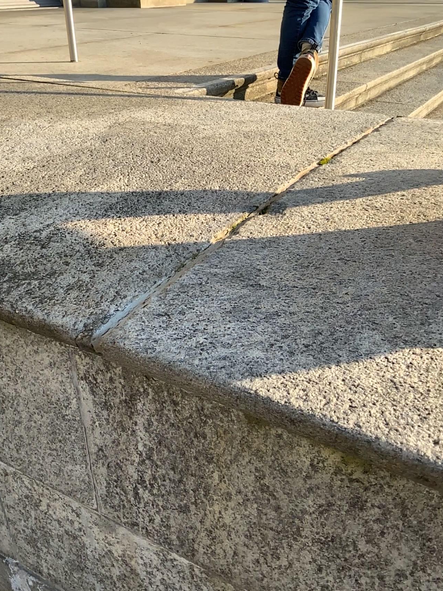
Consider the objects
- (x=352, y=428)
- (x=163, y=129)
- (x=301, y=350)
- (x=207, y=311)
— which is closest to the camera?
(x=352, y=428)

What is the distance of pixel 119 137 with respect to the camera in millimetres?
1449

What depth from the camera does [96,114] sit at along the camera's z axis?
171 centimetres

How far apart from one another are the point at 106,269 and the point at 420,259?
47 centimetres

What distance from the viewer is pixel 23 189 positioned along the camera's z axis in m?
1.13

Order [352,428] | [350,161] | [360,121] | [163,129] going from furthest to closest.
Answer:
[360,121], [163,129], [350,161], [352,428]

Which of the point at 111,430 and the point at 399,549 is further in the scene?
the point at 111,430

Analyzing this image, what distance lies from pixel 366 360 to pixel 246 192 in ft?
1.79

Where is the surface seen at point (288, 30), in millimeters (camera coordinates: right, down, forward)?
(308, -1218, 2518)

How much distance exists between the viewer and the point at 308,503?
80 centimetres

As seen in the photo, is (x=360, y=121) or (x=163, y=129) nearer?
(x=163, y=129)

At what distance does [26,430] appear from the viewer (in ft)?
3.75

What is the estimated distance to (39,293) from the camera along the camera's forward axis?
2.57ft

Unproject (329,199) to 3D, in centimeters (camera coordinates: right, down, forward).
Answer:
(21, -18, 104)

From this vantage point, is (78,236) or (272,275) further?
(78,236)

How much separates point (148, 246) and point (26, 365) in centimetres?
35

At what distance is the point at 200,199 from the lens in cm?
106

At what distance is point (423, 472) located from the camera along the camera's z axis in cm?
52

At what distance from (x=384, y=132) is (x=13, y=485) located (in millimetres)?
1307

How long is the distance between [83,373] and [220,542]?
1.23ft

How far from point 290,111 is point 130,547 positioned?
1347mm

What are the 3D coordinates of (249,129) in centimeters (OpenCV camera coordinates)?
(8, -46, 154)

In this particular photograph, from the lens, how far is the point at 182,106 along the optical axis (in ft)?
6.12
